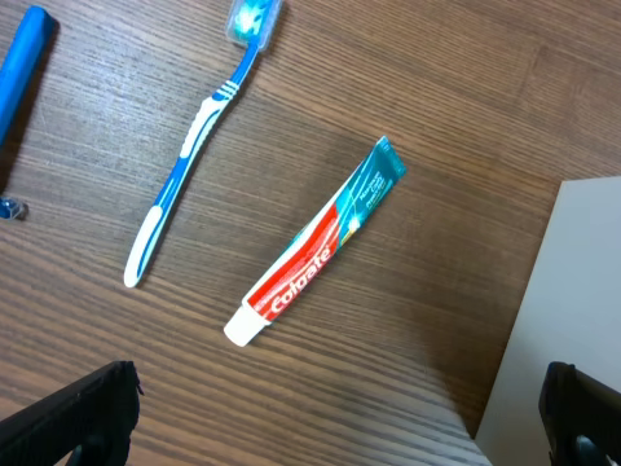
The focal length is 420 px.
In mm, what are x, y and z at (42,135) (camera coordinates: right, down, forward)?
(-147, -54, 242)

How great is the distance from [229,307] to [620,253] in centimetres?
21.3

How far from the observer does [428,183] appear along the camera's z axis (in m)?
0.258

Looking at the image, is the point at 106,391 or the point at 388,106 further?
the point at 388,106

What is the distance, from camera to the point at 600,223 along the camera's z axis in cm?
21.8

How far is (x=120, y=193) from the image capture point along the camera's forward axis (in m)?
0.246

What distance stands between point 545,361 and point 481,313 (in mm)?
51

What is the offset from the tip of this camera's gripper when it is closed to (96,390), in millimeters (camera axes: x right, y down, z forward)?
(-47, -4, -11)

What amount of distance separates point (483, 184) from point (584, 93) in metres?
0.092

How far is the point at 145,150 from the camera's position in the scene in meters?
0.246

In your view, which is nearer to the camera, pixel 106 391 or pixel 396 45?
pixel 106 391

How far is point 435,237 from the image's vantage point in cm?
26.0

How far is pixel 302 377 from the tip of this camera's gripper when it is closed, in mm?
174

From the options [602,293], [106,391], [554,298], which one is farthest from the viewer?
[554,298]

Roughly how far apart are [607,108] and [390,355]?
0.218 m

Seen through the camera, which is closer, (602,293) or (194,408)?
(602,293)

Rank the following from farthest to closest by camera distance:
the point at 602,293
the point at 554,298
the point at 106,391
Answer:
the point at 554,298
the point at 602,293
the point at 106,391

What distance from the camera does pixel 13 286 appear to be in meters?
0.246

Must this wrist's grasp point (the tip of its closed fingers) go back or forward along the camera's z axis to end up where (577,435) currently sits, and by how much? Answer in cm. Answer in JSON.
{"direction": "back", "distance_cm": 1.7}

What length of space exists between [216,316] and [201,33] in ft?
0.538

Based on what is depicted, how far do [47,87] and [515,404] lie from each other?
0.321m

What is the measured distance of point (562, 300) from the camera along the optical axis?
0.226 metres

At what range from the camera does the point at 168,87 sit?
24.5 centimetres

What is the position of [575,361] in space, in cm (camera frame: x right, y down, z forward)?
(13.4, 6.5, 20.1)

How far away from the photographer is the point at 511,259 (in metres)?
0.265

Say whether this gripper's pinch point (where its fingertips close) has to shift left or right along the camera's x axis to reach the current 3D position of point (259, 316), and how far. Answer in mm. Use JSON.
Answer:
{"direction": "left", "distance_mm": 34}

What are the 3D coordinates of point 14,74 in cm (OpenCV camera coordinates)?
(-15.1, -8.2, 22.7)
